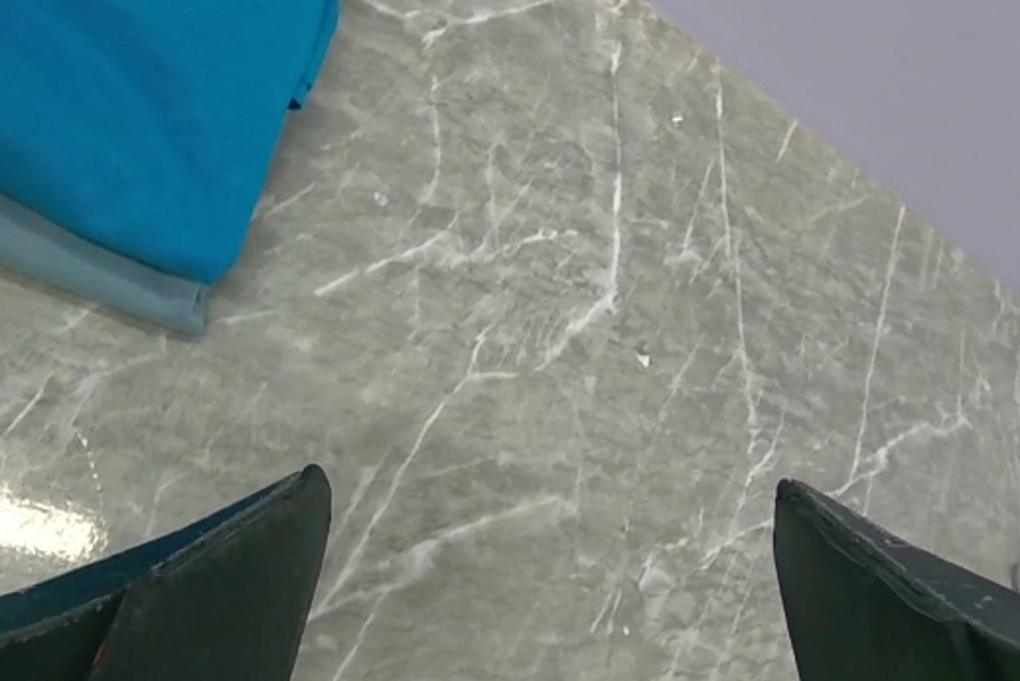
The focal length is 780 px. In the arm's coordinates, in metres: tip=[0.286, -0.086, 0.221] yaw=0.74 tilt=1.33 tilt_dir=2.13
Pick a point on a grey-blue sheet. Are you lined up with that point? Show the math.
Grey-blue sheet: at (72, 259)
Where the gripper would land if it went straight down: (254, 603)
Error right in the picture ≈ -0.091 m
Error up in the picture ≈ 0.114 m
Picture right, in the arm's axes = (cos(yaw), sin(yaw)) = (cos(0.74), sin(0.74)) = (0.738, 0.674)
Picture up, in the arm's axes = (-sin(yaw), cos(yaw)) = (-0.674, 0.738)
Move = error right × picture right + error up × picture up = -0.091 × (0.738, 0.674) + 0.114 × (-0.674, 0.738) = (-0.144, 0.023) m
New position = tip + move = (0.286, -0.086) + (-0.144, 0.023) = (0.142, -0.063) m
Length of the move = √((-0.144)² + 0.023²) = 0.146 m
Lined up (within 0.02 m)? 0.146 ≥ 0.02, so no
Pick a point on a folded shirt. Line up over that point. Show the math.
Folded shirt: at (127, 62)
Where the gripper would land if it went straight down: (254, 603)
Error right in the picture ≈ -0.092 m
Error up in the picture ≈ 0.176 m
Picture right, in the arm's axes = (cos(yaw), sin(yaw)) = (cos(0.74), sin(0.74)) = (0.738, 0.674)
Picture up, in the arm's axes = (-sin(yaw), cos(yaw)) = (-0.674, 0.738)
Move = error right × picture right + error up × picture up = -0.092 × (0.738, 0.674) + 0.176 × (-0.674, 0.738) = (-0.187, 0.068) m
New position = tip + move = (0.286, -0.086) + (-0.187, 0.068) = (0.099, -0.018) m
Length of the move = √((-0.187)² + 0.068²) = 0.199 m
Lined up to begin with (within 0.02 m)? 0.199 ≥ 0.02, so no
